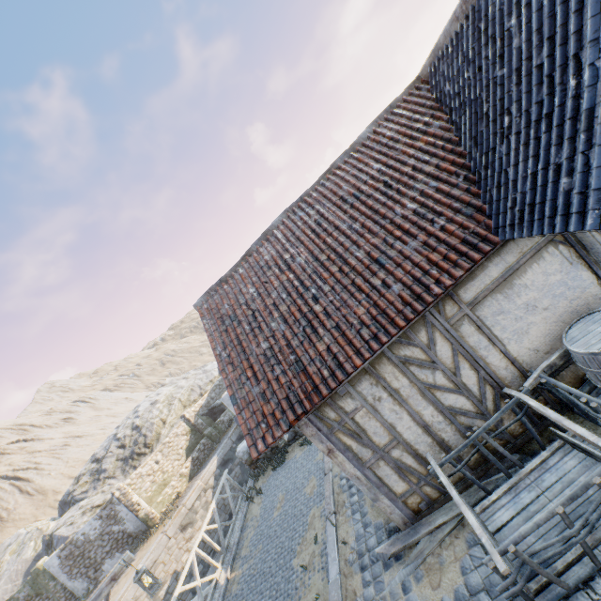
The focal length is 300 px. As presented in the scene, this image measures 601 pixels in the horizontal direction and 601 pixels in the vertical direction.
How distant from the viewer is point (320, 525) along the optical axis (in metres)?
7.27

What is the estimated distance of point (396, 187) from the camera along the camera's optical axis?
235 inches

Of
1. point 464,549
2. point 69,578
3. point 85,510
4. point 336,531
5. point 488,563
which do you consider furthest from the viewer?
point 85,510

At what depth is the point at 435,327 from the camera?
4.89 meters

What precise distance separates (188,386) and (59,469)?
3337cm

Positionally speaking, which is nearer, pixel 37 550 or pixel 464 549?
pixel 464 549

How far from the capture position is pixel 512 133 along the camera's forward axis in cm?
415

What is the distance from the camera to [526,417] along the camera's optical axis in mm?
4996

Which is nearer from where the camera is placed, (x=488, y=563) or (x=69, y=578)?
(x=488, y=563)

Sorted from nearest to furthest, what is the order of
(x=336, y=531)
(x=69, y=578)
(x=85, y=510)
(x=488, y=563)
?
(x=488, y=563)
(x=336, y=531)
(x=69, y=578)
(x=85, y=510)

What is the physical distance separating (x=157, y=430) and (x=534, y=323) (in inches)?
1133

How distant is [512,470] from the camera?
483 centimetres

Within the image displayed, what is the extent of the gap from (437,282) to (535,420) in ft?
9.45

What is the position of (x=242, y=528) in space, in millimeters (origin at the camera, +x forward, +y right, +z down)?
(9914, -1905, 7513)

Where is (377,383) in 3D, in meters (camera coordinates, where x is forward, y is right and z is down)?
(5.08, 1.31, 1.40)

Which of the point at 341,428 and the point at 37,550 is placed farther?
the point at 37,550

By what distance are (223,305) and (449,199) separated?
5334mm

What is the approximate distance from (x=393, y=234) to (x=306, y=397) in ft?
10.9

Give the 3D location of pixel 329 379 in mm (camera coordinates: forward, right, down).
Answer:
(5023, 479, 1327)

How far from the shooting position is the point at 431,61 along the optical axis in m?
6.32

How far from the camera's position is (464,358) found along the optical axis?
4941 mm

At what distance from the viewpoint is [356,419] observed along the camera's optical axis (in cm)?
519

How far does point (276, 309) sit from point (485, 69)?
5.31 metres
